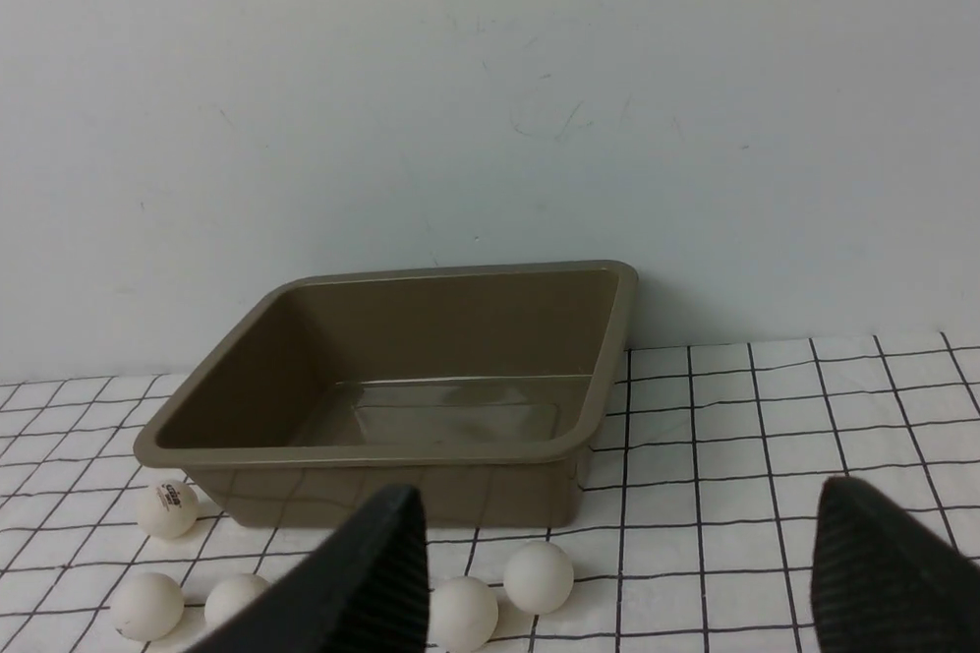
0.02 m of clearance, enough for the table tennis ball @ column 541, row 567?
No
